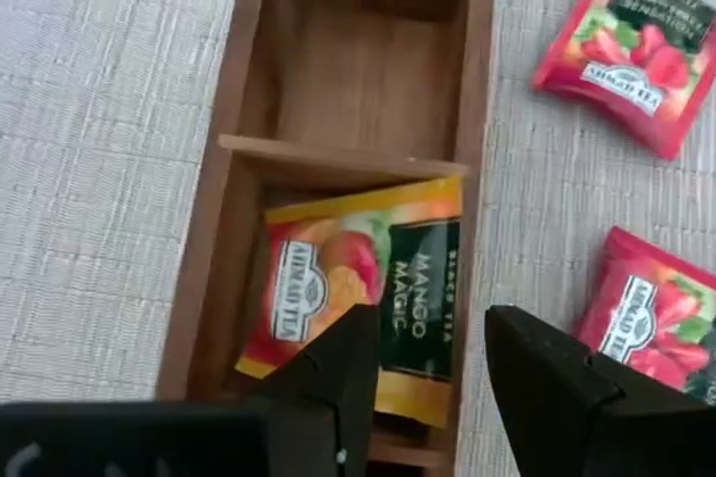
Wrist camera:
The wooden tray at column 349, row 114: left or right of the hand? From what I can see, left.
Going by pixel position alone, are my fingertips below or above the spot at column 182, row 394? In the image, the fingertips are above the spot at column 182, row 394.
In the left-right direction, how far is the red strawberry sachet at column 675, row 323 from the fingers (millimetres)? Should be 93 millimetres to the right.
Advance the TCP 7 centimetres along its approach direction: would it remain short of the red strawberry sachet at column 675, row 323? no
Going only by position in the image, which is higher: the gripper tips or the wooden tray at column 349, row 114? The wooden tray at column 349, row 114 is higher in the image.
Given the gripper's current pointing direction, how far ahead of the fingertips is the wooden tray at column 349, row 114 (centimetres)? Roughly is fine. 8 centimetres more.
